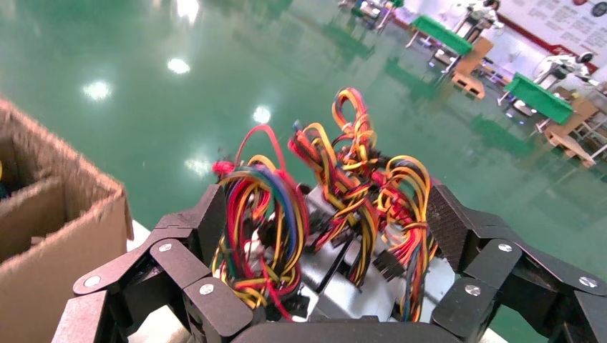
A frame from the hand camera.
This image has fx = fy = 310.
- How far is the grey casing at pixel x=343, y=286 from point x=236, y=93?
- 1.95 metres.
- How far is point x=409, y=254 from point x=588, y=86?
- 6.77 metres.
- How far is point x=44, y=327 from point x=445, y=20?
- 6.35 metres.
